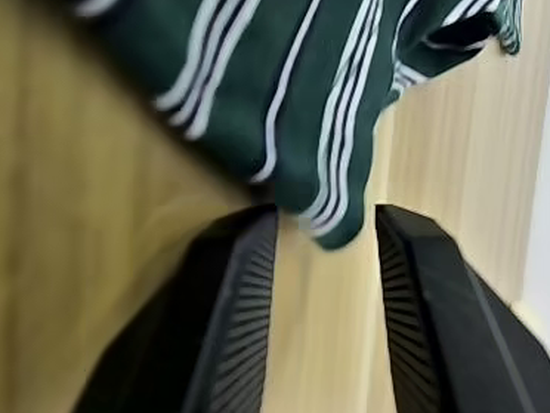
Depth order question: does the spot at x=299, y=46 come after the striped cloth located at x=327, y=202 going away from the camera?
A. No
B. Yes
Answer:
A
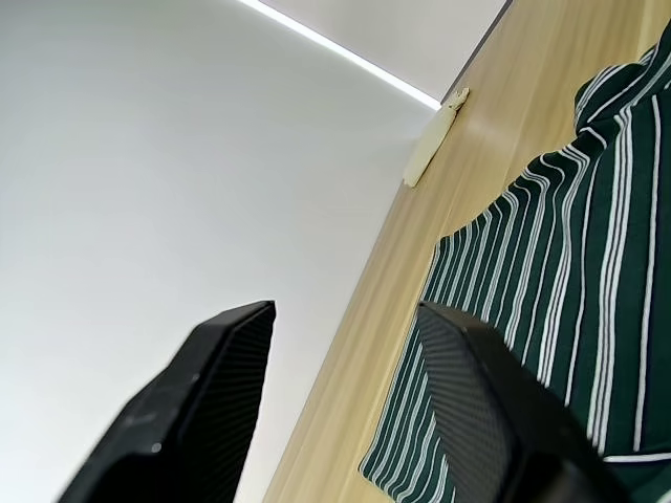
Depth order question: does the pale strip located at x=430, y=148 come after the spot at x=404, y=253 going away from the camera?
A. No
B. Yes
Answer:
B
